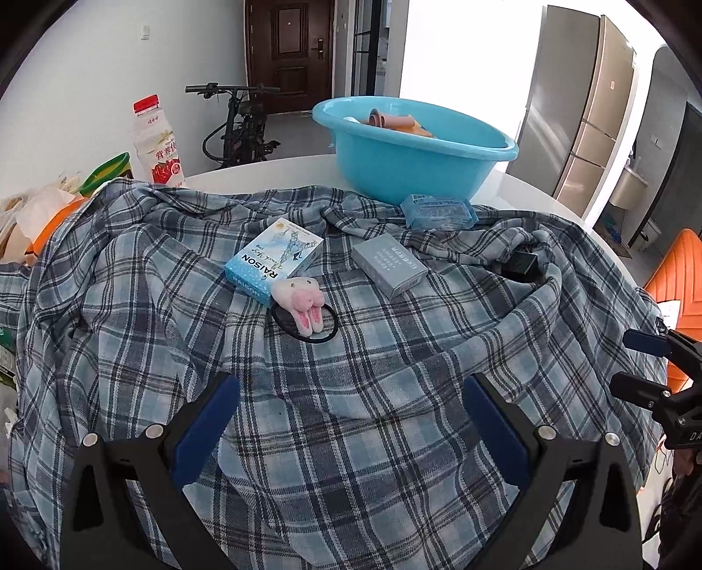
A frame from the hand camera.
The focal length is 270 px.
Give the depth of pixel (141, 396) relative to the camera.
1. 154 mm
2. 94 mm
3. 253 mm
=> 1. 154 mm
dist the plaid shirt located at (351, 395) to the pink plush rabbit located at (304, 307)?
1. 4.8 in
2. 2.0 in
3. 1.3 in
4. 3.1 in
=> 4. 3.1 in
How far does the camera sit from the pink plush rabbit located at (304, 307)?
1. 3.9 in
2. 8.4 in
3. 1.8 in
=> 2. 8.4 in
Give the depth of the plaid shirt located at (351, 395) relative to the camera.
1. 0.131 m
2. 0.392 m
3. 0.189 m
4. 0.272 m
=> 3. 0.189 m
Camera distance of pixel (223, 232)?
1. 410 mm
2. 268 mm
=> 2. 268 mm
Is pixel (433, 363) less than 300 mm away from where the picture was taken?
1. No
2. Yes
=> 2. Yes
